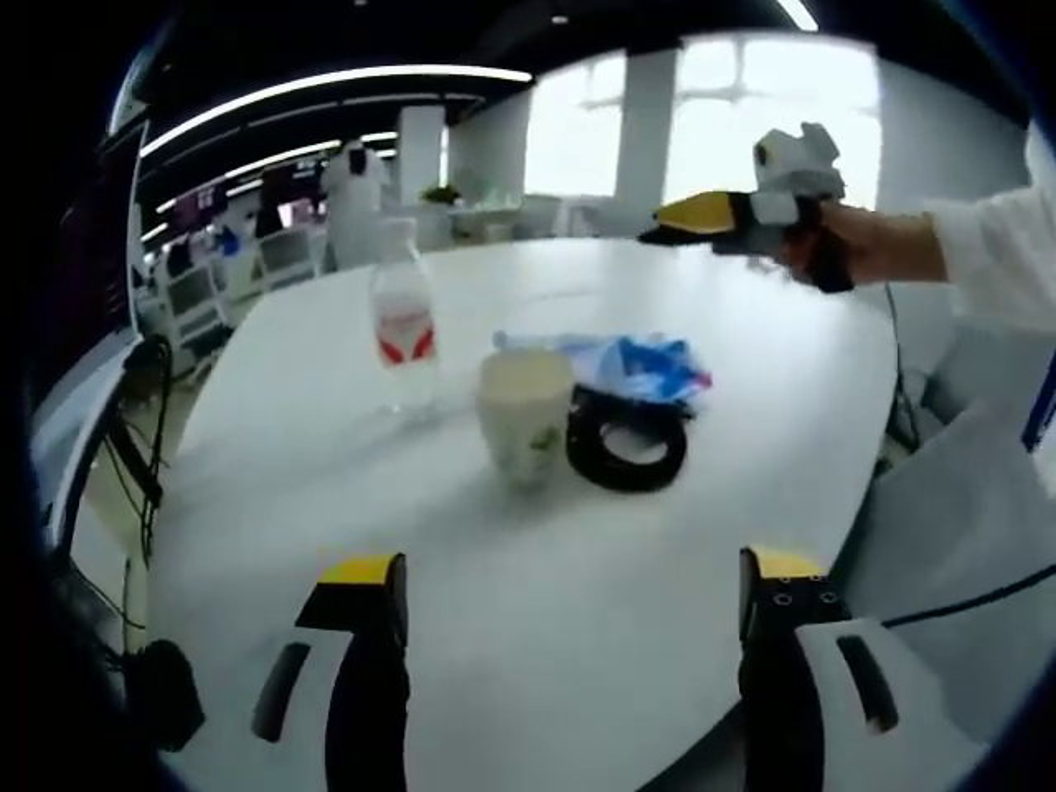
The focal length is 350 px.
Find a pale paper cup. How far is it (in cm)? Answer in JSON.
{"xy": [525, 410], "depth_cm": 20.2}
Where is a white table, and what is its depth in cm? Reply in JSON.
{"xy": [545, 693], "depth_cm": 13.2}
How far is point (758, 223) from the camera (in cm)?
18.3
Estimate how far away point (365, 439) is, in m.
0.276
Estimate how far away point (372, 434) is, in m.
0.282
